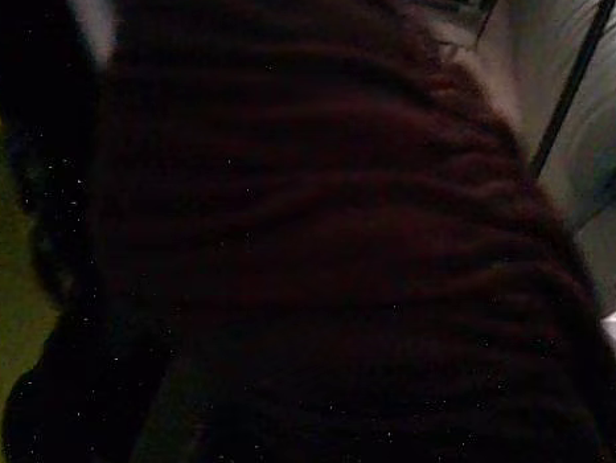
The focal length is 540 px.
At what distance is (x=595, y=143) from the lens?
64.8cm

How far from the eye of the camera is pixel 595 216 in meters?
0.70

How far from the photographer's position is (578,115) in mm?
671

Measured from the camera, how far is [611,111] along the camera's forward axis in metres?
0.62

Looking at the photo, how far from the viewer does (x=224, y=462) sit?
6.3 centimetres
